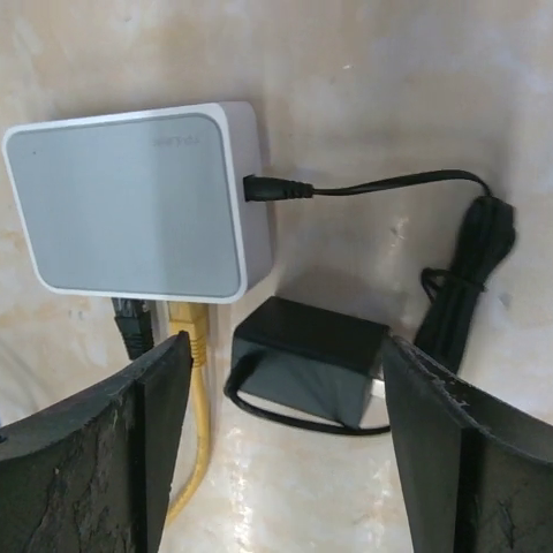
**I'd like to know the width of the white box.**
Looks like 0.069 metres.

**I want to know how far the white box is from the camera.**
Roughly 0.181 metres from the viewpoint.

